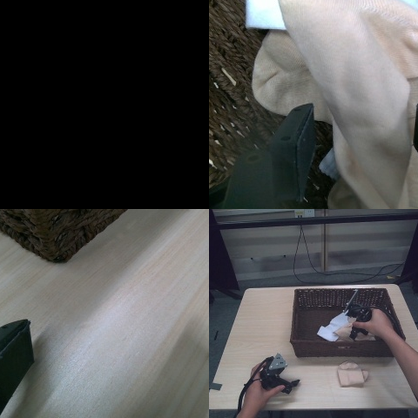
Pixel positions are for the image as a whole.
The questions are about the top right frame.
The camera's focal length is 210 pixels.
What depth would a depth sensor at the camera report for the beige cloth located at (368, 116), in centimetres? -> The beige cloth located at (368, 116) sits about 9.3 cm away.
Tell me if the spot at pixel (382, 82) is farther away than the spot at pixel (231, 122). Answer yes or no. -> no
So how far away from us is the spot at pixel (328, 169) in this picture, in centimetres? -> Around 14.1 cm.
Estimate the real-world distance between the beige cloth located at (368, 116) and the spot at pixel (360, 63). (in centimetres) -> About 2.5 cm, straight-line.
